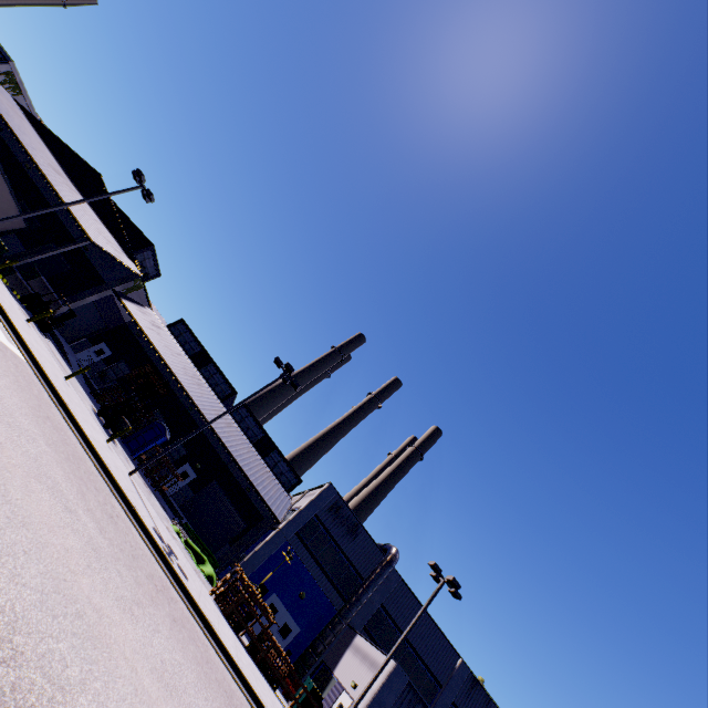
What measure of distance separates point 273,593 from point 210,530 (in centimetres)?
964

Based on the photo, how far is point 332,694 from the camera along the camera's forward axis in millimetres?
19734

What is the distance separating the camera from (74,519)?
7895mm

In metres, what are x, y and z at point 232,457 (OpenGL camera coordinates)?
(-9.57, -8.17, -27.97)

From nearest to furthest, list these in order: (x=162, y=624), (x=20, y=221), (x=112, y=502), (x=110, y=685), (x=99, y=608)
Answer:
1. (x=110, y=685)
2. (x=99, y=608)
3. (x=162, y=624)
4. (x=112, y=502)
5. (x=20, y=221)

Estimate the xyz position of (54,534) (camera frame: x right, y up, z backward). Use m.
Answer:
(-5.48, -3.31, -6.48)

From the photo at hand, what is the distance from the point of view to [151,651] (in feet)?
23.5

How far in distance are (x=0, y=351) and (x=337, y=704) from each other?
22.7m

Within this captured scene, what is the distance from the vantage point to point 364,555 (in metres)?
27.2

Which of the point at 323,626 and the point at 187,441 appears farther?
the point at 187,441

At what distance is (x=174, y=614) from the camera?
10.5 m

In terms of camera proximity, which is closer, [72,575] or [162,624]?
[72,575]

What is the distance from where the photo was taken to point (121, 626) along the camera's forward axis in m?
6.61

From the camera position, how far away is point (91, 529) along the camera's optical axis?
27.8 feet

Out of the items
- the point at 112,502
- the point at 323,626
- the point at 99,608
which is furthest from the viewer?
the point at 323,626

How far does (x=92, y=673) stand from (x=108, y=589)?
9.08ft

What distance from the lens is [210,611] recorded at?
14547 millimetres

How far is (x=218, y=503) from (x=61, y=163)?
35169 millimetres

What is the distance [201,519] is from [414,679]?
2047 centimetres

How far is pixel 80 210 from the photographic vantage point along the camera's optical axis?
27.9 m

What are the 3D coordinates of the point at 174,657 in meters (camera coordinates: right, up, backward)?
(-4.15, -7.00, -8.16)

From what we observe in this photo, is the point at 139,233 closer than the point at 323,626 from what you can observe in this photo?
No

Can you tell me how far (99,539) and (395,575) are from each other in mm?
24289
